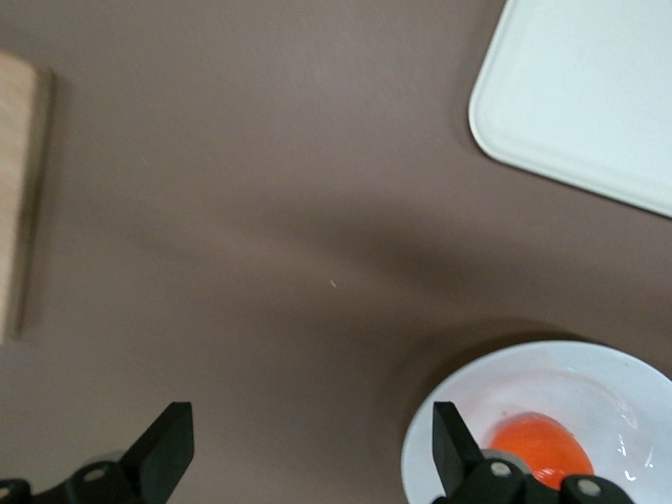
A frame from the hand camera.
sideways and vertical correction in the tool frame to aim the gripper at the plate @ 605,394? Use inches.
8.7 in to the right, 2.4 in down
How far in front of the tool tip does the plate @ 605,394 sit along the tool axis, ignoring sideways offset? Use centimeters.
approximately 15.0 cm
